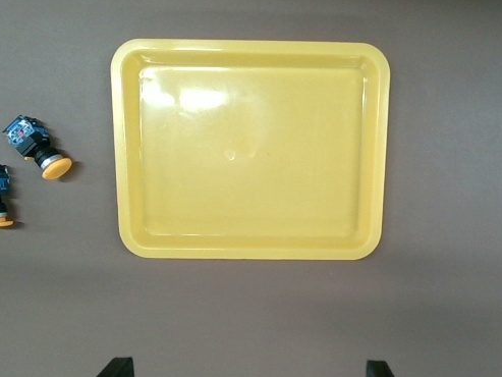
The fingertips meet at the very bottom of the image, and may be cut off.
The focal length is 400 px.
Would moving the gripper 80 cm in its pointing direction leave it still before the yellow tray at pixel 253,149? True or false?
False.
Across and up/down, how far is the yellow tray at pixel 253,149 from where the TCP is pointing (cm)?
Left 2.0 cm, up 11.8 cm.
